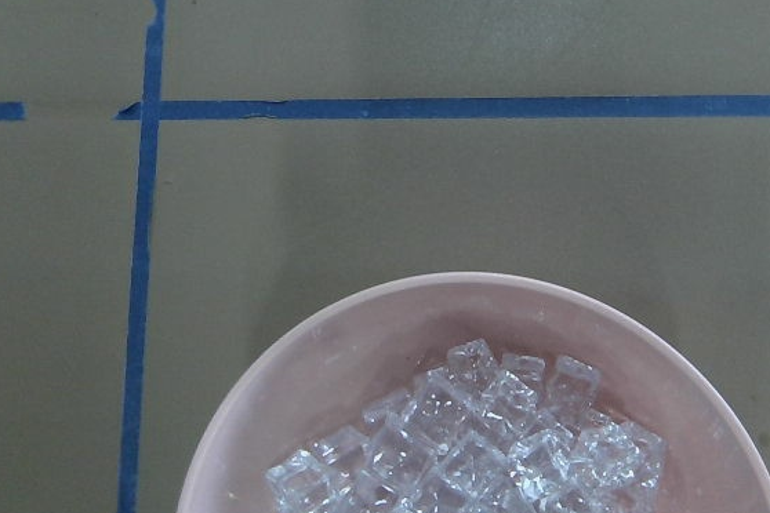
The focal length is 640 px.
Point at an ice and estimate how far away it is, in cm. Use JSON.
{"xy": [571, 386], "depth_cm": 26.9}
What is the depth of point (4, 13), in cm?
35.0
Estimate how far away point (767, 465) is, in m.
0.292
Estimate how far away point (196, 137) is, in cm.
33.2
